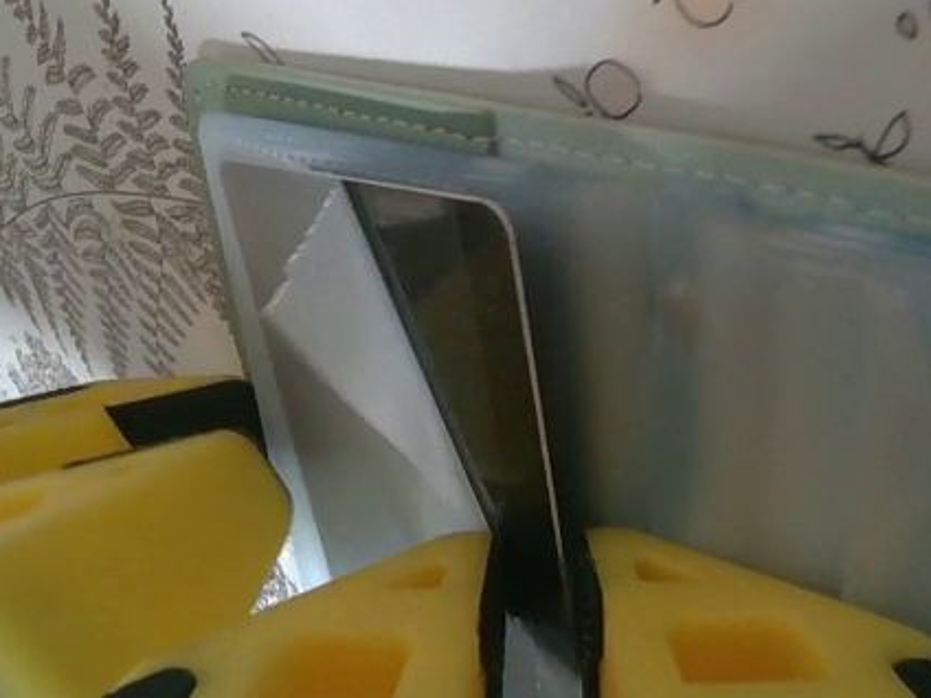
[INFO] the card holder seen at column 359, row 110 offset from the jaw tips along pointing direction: 1.1 in
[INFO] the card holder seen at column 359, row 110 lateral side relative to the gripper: Left
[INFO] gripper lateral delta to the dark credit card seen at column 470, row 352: Left by 0.3 in
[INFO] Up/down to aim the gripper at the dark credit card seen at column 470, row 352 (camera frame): Up
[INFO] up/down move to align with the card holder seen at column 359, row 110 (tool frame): Up by 1.7 in
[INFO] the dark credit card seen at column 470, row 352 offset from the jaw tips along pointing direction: 0.5 in
